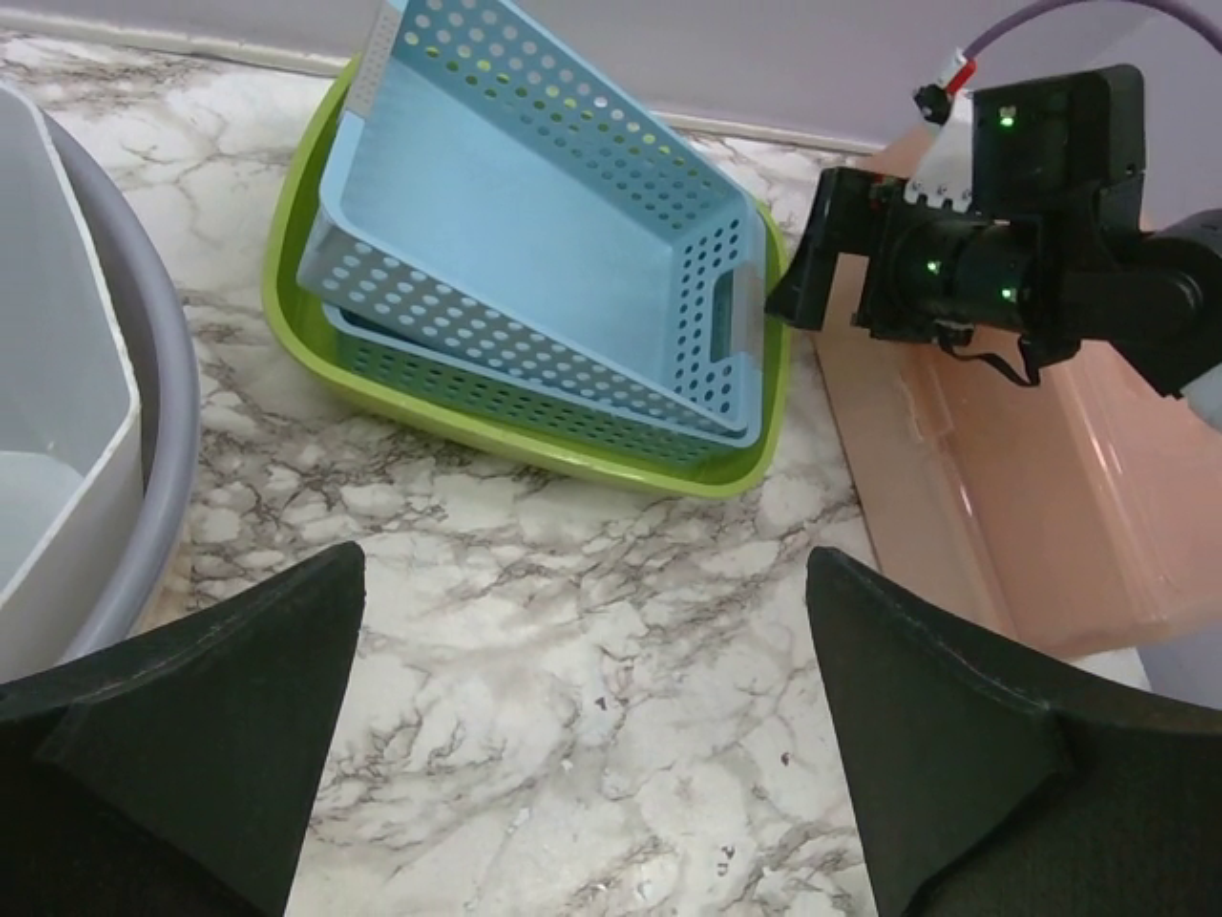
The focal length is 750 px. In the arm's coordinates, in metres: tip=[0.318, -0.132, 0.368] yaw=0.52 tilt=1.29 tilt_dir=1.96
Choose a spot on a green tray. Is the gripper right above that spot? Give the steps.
Green tray: at (298, 323)
Where the gripper would land: (364, 700)
Gap right in the image ≈ -0.070 m
Gap up in the image ≈ 0.205 m
Image right, in the arm's axes = (cos(yaw), sin(yaw)) = (cos(0.52), sin(0.52)) = (0.868, 0.497)
Image up, in the arm's axes = (-sin(yaw), cos(yaw)) = (-0.497, 0.868)
Move = gap right · image right + gap up · image up = -0.070 · (0.868, 0.497) + 0.205 · (-0.497, 0.868) = (-0.163, 0.143) m
Target = tip + move = (0.318, -0.132) + (-0.163, 0.143) = (0.155, 0.011) m
Distance to move = √((-0.163)² + 0.143²) = 0.217 m
Lined up (within 0.02 m)? 0.217 ≥ 0.02, so no
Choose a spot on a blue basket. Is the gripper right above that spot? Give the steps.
Blue basket: at (516, 220)
Where the gripper would land: (364, 700)
Gap right in the image ≈ 0.057 m
Gap up in the image ≈ 0.320 m
Image right, in the arm's axes = (cos(yaw), sin(yaw)) = (cos(0.52), sin(0.52)) = (0.868, 0.497)
Image up, in the arm's axes = (-sin(yaw), cos(yaw)) = (-0.497, 0.868)
Move = gap right · image right + gap up · image up = 0.057 · (0.868, 0.497) + 0.320 · (-0.497, 0.868) = (-0.110, 0.306) m
Target = tip + move = (0.318, -0.132) + (-0.110, 0.306) = (0.208, 0.174) m
Distance to move = √((-0.110)² + 0.306²) = 0.325 m
Lined up (within 0.02 m)? 0.325 ≥ 0.02, so no
